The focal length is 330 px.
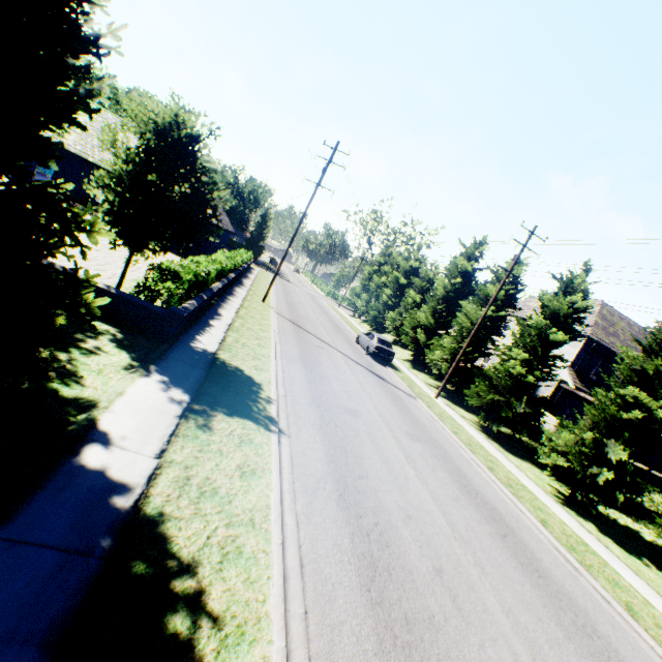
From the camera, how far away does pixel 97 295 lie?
9.31m

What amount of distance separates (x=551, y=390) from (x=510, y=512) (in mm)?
17551

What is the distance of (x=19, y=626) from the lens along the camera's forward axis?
282 cm

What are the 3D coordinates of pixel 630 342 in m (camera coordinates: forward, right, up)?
(26.67, 24.13, -0.96)

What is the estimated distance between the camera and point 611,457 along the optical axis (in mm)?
12609

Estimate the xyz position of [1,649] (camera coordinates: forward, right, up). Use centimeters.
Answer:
(265, -264, -255)

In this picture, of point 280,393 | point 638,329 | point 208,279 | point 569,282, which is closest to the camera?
point 280,393

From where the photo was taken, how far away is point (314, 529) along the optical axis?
5.68 metres

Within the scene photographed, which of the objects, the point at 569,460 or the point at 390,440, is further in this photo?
the point at 569,460

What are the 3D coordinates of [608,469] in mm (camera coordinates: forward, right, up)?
(13016, 10921, -5430)

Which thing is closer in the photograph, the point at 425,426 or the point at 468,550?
the point at 468,550

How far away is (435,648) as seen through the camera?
15.2ft

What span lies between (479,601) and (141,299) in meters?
10.7

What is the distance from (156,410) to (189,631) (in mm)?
3965

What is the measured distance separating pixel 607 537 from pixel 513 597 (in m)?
9.45

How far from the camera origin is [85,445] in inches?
192

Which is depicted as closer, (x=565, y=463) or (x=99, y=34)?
(x=99, y=34)

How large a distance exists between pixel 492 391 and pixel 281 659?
1820 cm

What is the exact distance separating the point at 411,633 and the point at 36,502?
514 centimetres

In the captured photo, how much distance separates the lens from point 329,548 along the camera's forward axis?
5418 millimetres

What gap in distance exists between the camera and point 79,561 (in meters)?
3.47

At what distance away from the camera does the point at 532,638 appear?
5691 mm

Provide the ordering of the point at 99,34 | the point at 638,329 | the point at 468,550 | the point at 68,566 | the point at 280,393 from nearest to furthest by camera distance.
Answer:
the point at 68,566, the point at 99,34, the point at 468,550, the point at 280,393, the point at 638,329
